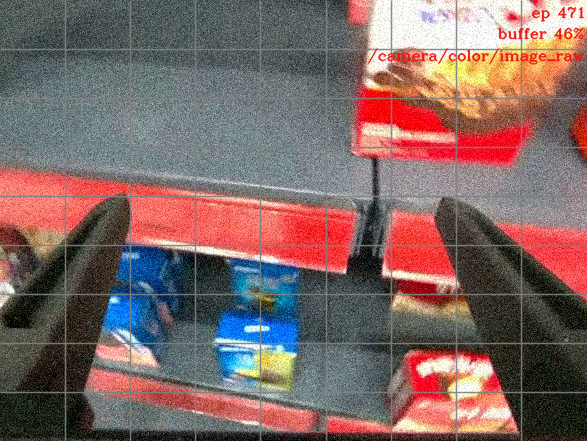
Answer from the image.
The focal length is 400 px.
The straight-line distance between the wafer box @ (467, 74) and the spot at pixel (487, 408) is 412 millimeters.
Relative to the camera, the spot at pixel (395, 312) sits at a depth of 667 millimeters.
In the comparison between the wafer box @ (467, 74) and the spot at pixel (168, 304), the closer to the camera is the wafer box @ (467, 74).
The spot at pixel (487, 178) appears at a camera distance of 259 millimeters.
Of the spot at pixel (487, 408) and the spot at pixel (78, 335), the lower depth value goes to the spot at pixel (78, 335).
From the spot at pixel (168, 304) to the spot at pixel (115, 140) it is 394 millimeters.
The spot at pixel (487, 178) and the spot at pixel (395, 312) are 448 millimeters apart.
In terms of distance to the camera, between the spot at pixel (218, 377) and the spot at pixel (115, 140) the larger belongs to the spot at pixel (218, 377).
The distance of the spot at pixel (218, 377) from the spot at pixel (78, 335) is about 557 millimeters.
